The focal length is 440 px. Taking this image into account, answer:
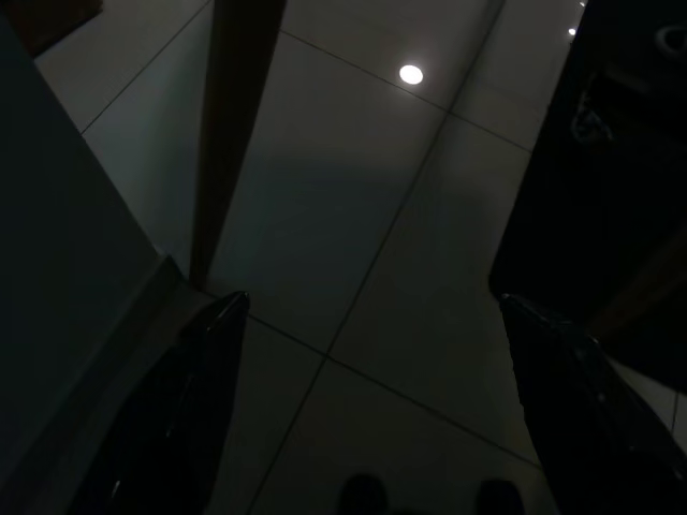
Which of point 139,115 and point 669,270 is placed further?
point 139,115

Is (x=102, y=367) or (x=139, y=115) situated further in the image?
(x=139, y=115)

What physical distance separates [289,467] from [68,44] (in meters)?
0.899

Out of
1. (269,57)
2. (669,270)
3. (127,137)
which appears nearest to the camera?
(269,57)

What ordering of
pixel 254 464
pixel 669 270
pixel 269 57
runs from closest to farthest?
pixel 269 57, pixel 669 270, pixel 254 464

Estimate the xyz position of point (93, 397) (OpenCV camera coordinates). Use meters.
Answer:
(-0.362, 0.200, 0.608)

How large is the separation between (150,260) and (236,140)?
0.943 feet

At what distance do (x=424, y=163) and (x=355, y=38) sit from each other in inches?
13.30

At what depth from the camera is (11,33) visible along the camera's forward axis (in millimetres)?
277

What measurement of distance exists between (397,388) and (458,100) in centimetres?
61.8

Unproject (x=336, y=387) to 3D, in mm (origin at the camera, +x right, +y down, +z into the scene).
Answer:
(-22, 209, 691)

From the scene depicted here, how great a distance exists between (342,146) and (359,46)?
0.259 metres

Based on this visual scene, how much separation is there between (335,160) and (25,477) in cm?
68.0

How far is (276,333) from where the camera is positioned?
711 millimetres

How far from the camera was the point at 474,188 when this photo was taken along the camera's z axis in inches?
34.28

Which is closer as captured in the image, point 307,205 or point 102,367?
point 102,367

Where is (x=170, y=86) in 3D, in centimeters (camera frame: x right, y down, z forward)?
(-35.4, -33.4, 85.0)

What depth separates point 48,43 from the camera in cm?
82.6

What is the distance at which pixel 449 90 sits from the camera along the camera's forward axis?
0.943m

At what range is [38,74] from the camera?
12.07 inches

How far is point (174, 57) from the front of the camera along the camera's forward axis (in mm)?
875

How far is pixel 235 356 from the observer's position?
105mm

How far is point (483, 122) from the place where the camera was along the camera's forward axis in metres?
0.924
